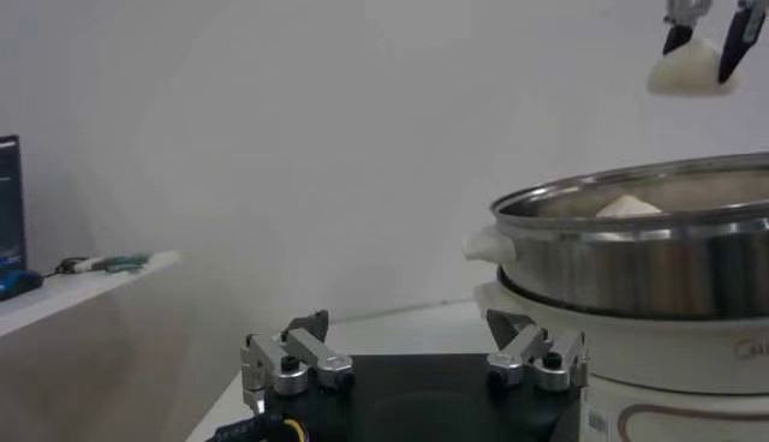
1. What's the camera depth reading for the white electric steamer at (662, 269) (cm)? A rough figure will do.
Around 26 centimeters
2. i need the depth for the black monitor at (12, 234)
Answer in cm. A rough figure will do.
Around 68 centimeters
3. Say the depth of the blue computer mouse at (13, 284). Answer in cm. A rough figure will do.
Around 51 centimeters
